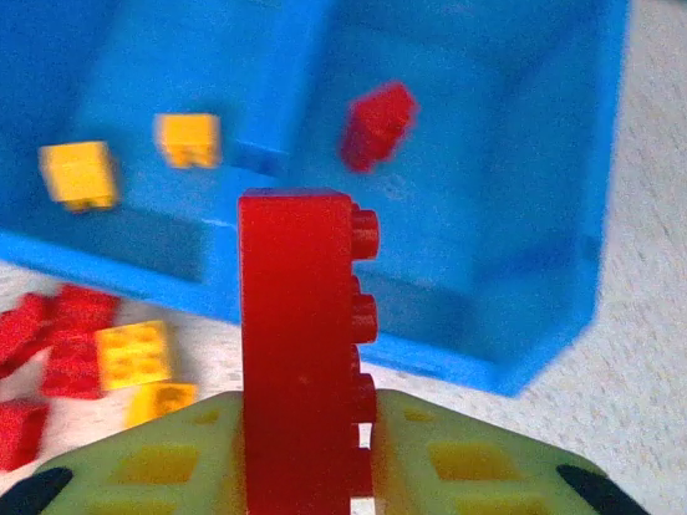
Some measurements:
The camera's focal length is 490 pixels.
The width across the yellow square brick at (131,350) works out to 36 mm.
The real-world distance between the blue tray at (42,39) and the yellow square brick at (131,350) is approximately 179 mm.
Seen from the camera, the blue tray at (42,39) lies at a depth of 268 mm.
